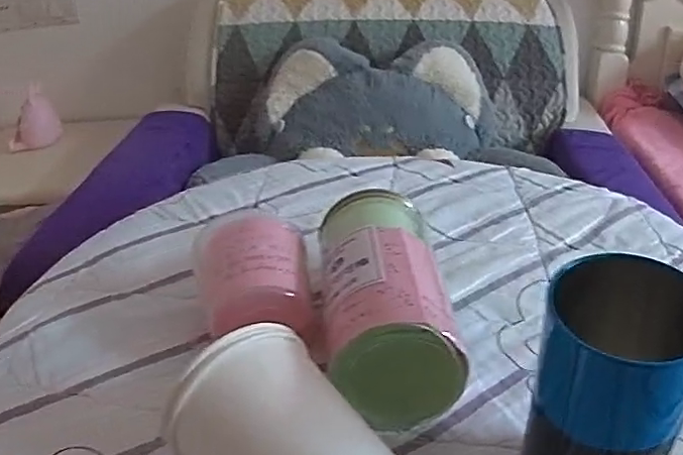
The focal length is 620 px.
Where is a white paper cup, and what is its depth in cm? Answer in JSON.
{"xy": [294, 446], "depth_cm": 21.6}
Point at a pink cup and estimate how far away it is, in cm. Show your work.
Location: (253, 272)
Edge pixels: (199, 292), (308, 273)
Span in pixels = √((308 - 199)² + (292 - 273)²) = 111 px
Actual span ≈ 5.8 cm
Depth = focal length × actual span / span in pixels = 620 × 5.8 / 111 = 32.4 cm
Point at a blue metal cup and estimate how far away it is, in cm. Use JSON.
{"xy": [616, 388], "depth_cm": 18.5}
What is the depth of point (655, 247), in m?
0.43
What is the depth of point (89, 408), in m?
0.30
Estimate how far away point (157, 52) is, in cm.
127.5
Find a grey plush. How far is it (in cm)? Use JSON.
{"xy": [369, 111], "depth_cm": 97.0}
